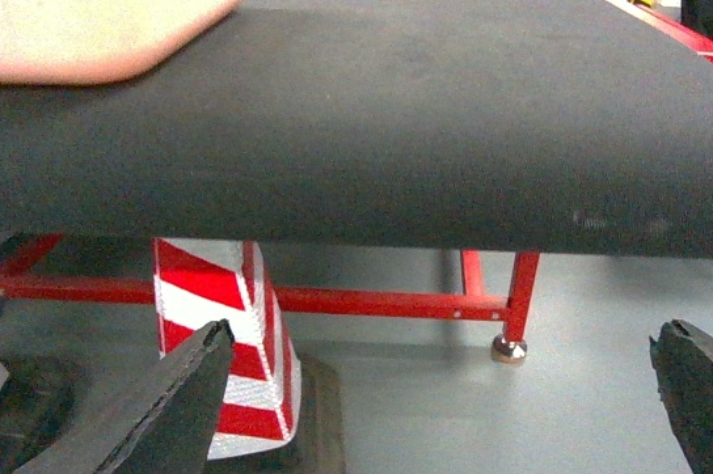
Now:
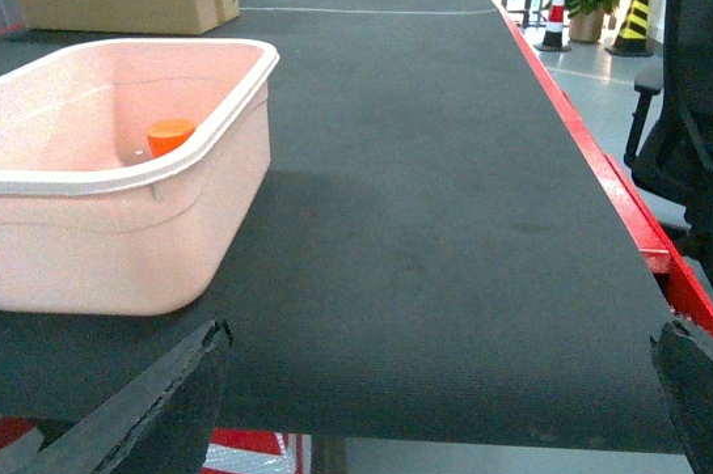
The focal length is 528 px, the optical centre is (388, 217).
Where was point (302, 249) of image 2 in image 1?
[278, 49]
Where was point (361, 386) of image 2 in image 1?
[347, 149]
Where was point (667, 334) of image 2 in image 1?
on the gripper
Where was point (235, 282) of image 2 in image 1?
[191, 66]
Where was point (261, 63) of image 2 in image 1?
out of view
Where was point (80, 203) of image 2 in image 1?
out of view
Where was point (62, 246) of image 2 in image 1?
out of view
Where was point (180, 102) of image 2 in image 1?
out of view
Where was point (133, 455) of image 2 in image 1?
on the gripper
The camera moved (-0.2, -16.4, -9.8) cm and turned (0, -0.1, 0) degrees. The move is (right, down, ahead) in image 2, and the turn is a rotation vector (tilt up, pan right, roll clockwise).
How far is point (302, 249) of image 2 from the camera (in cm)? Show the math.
In image 1: (278, 49)
Lens distortion: small
Corrected for the turn = (278, 49) rotated by (0, 0.1, 0) degrees = (279, 49)
Shift in y = 49 - 249 = -200 px
Pixels from centre = 49 - 217 = -168 px
Depth = (focal length * move down - pixels from centre * move ahead) / shift = (528 * (-16.4) - (-168) * (-9.8)) / (-200) = (-8659.2 - 1646.4) / (-200) = -10305.6 / (-200) = 51.5 cm
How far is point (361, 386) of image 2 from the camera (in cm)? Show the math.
In image 1: (347, 149)
Lens distortion: small
Corrected for the turn = (347, 149) rotated by (0, 0.1, 0) degrees = (348, 149)
Shift in y = 149 - 386 = -237 px
Pixels from centre = 149 - 217 = -68 px
Depth = (focal length * move down - pixels from centre * move ahead) / shift = (528 * (-16.4) - (-68) * (-9.8)) / (-237) = (-8659.2 - 666.4) / (-237) = -9325.6 / (-237) = 39.3 cm
